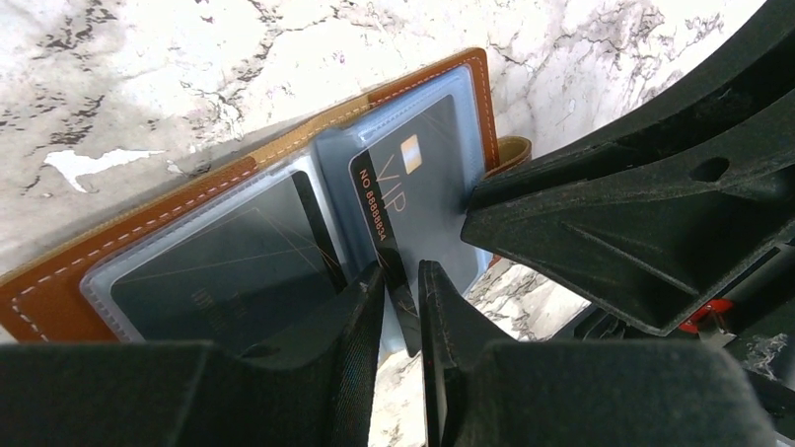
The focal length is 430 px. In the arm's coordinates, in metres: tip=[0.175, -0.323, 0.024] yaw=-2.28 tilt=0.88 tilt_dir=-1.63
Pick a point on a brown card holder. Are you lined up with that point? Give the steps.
Brown card holder: at (47, 314)
Where the gripper would land if lowered vertically: (401, 268)
Offset right in the picture ≈ -0.090 m
Offset up in the picture ≈ 0.024 m, after correcting for the viewing angle (in raw pixels, the point is below the landing spot)
Picture right, in the arm's axes = (cos(yaw), sin(yaw)) = (cos(-2.28), sin(-2.28)) = (-0.651, -0.759)
Picture up, in the arm's axes = (-sin(yaw), cos(yaw)) = (0.759, -0.651)
Move = offset right * picture right + offset up * picture up = -0.090 * (-0.651, -0.759) + 0.024 * (0.759, -0.651) = (0.077, 0.053) m
Target = tip + move = (0.175, -0.323) + (0.077, 0.053) = (0.252, -0.270) m
Distance to move = sqrt(0.077^2 + 0.053^2) = 0.093 m
Lined up (within 0.02 m)? 0.093 >= 0.02, so no
